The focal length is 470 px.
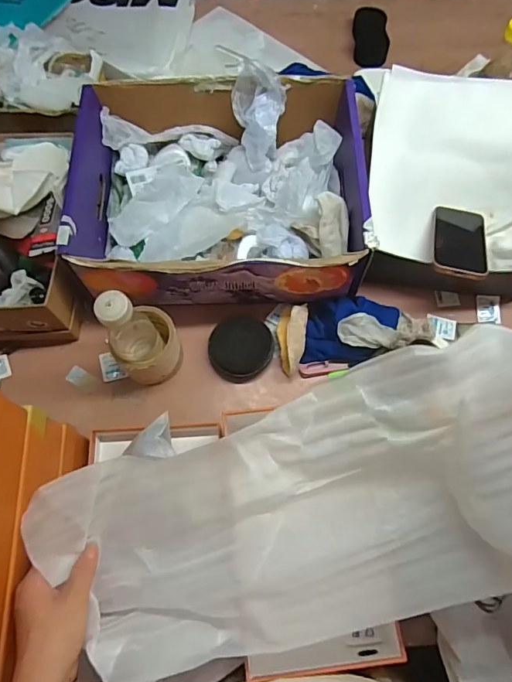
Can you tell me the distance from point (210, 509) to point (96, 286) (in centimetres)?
35.7

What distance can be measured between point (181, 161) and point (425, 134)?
0.39 metres

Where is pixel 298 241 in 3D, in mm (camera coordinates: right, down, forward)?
(63, -145, 692)

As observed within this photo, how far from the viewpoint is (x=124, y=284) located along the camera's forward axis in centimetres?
68.7

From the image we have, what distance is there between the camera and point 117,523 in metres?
0.50

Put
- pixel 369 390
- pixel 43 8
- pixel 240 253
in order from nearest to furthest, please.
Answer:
pixel 369 390, pixel 240 253, pixel 43 8

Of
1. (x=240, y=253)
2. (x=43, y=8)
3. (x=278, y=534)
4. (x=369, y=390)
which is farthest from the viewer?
(x=43, y=8)

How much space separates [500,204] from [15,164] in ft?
2.37

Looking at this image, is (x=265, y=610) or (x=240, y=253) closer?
(x=265, y=610)

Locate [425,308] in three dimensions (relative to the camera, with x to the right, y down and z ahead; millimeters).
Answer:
(268, -52, 740)

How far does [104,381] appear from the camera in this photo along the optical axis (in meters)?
0.70

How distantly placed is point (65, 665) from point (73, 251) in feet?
1.51

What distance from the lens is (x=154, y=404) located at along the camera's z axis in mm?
690

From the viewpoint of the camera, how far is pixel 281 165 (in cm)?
75.9

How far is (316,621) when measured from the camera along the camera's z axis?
0.45 metres

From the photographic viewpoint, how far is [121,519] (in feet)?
1.62

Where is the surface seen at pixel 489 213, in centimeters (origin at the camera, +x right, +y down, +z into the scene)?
(35.3, -19.3, 70.9)

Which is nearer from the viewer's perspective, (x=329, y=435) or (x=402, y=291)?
(x=329, y=435)

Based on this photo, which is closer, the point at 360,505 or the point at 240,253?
the point at 360,505

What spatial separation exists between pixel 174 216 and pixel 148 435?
36.4 cm

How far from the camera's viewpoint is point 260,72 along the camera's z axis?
2.262ft

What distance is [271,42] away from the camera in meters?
0.95

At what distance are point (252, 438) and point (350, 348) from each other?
0.28 m
